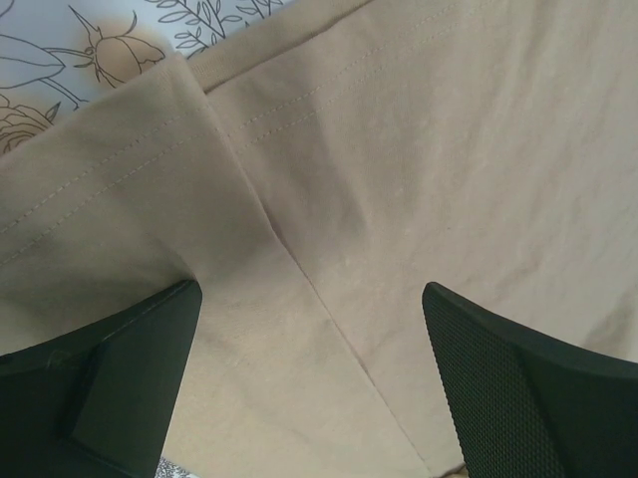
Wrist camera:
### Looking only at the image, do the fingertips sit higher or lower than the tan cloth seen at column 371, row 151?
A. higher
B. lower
B.

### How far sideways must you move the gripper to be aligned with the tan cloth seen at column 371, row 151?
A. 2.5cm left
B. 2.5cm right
B.

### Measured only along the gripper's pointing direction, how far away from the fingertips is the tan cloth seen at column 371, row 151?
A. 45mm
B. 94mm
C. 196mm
A.

